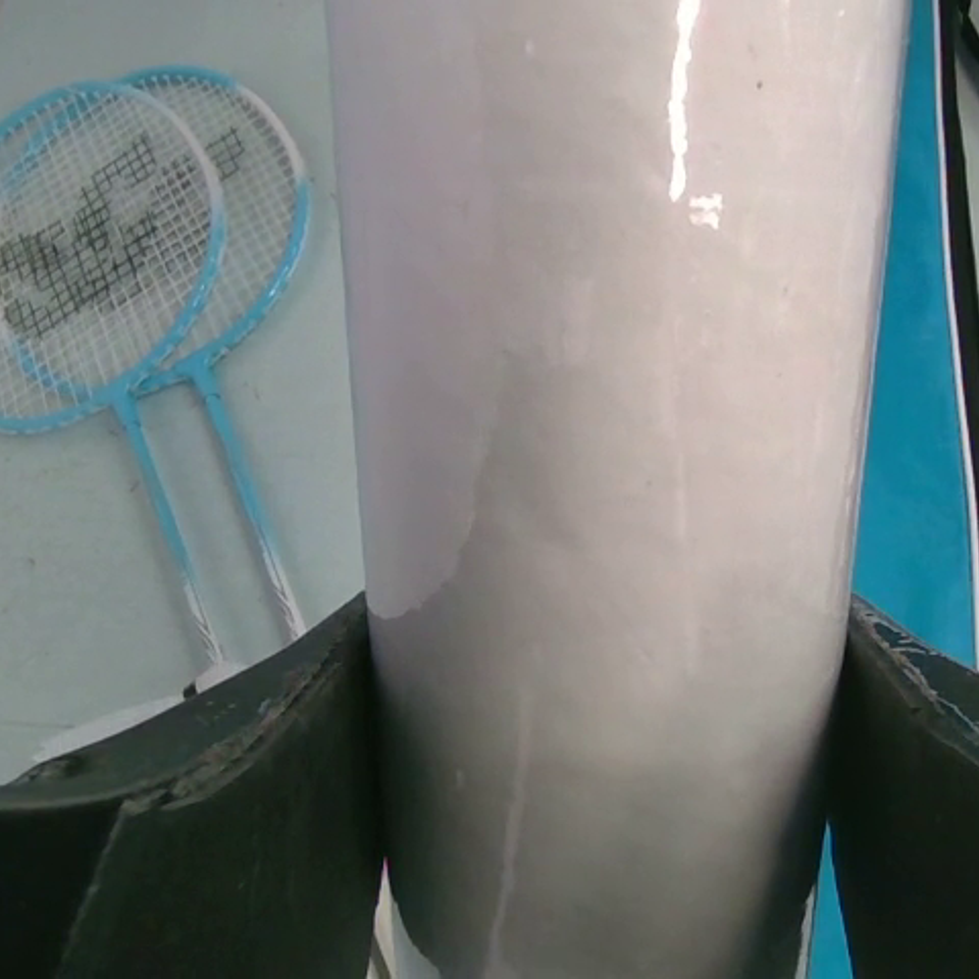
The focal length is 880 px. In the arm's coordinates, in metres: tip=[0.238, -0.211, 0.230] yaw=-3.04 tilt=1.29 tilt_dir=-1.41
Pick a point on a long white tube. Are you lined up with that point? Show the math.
Long white tube: pixel (612, 158)
Going straight down, the gripper lands at: (611, 596)
Gap right in the picture ≈ 0.017 m
Gap up in the picture ≈ 0.015 m
Picture right, in the arm's axes = (cos(yaw), sin(yaw)) = (cos(-3.04), sin(-3.04)) = (-0.995, -0.101)
Picture up, in the arm's axes = (-sin(yaw), cos(yaw)) = (0.101, -0.995)
Move = gap right × picture right + gap up × picture up = 0.017 × (-0.995, -0.101) + 0.015 × (0.101, -0.995) = (-0.015, -0.017) m
Goal = tip + move = (0.238, -0.211) + (-0.015, -0.017) = (0.223, -0.228) m
Distance to move = √((-0.015)² + (-0.017)²) = 0.023 m
Lined up (within 0.02 m)? 0.023 ≥ 0.02, so no
